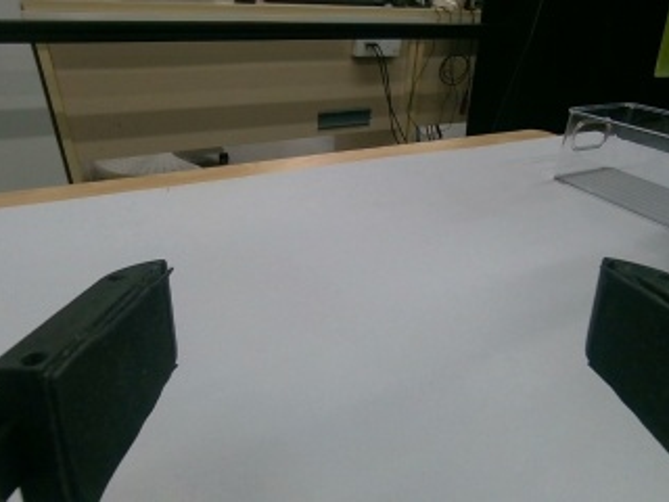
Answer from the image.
<question>What's the camera depth reading for the surface at <534, 30>?</question>
<answer>It's roughly 4.4 feet from the lens.</answer>
<question>The surface at <603, 120> nearer to the lens than the surface at <199, 120>?</question>
<answer>Yes.</answer>
<question>Depth to the surface at <302, 78>, please.</question>
<answer>5.0 feet, roughly.</answer>
<question>If I drew a straight line from the surface at <199, 120> to the surface at <241, 124>, how long would it be?</question>
<answer>Around 0.4 feet.</answer>
<question>What distance is the surface at <323, 270> from the camera at?</question>
<answer>About 1.0 feet.</answer>
<question>What distance separates the surface at <529, 291> from the camera?</question>
<answer>The depth is 1.0 feet.</answer>
<question>what depth is the surface at <241, 124> at</question>
<answer>Roughly 4.9 feet from the viewpoint.</answer>
<question>need distance the surface at <603, 120> to the surface at <534, 30></question>
<answer>About 3.6 feet apart.</answer>
